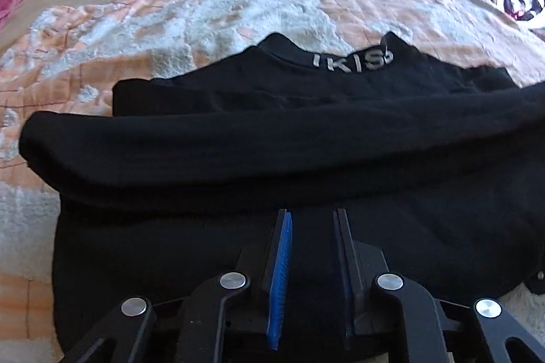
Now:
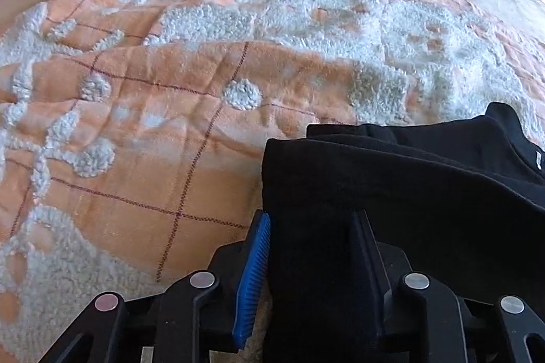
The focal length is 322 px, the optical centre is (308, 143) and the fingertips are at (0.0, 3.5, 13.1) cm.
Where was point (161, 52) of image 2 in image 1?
[38, 86]
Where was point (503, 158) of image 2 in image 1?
[270, 68]
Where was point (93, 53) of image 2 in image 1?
[5, 100]
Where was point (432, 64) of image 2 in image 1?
[217, 31]
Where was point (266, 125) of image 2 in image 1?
[98, 104]
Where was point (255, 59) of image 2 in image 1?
[87, 71]
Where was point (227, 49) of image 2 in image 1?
[71, 71]
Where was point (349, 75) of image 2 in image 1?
[148, 59]
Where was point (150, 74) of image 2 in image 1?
[35, 100]
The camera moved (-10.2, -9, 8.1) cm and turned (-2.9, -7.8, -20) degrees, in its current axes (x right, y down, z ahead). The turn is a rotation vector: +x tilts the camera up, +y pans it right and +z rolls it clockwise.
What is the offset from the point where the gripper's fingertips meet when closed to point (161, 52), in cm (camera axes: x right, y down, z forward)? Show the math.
Match in image 1: (38, 86)
Lens distortion: too large to triangulate
Depth ≈ 15.9 cm
Right of the camera ≈ -8.1 cm
Down from the camera ≈ -5.0 cm
From the fingertips = (right, down, depth) − fingertips = (-8.1, -5.0, 15.9) − (0.0, 3.5, 13.1) = (-8.1, -8.5, 2.8) cm
Would the fingertips close on that exact spot? no
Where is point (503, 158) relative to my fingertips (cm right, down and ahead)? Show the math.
Match in image 1: (270, 68)
Lens distortion: too large to triangulate
Depth ≈ 18.4 cm
Right of the camera ≈ 12.8 cm
Down from the camera ≈ 1.0 cm
From the fingertips = (right, down, depth) − fingertips = (12.8, 1.0, 18.4) − (0.0, 3.5, 13.1) = (12.8, -2.5, 5.3) cm
Would the fingertips close on that exact spot? no
